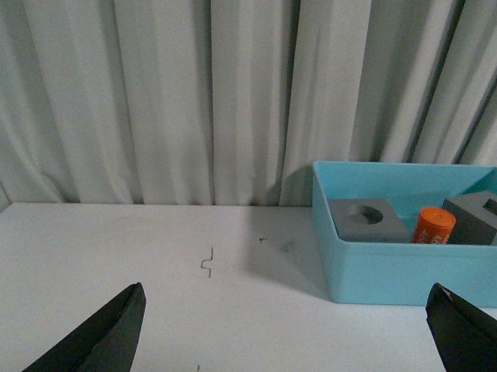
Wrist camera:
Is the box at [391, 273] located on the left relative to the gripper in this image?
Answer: No
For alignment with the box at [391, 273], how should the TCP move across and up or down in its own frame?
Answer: 16.4 cm to the right, 19.9 cm down
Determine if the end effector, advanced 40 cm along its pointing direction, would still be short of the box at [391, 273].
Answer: No
